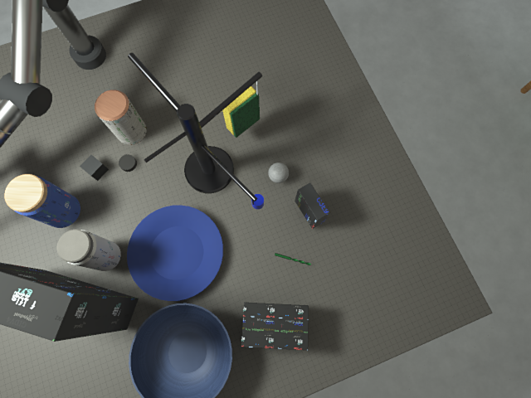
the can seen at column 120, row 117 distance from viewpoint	73 centimeters
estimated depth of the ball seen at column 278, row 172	78 centimeters
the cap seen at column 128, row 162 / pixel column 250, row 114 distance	28 centimeters
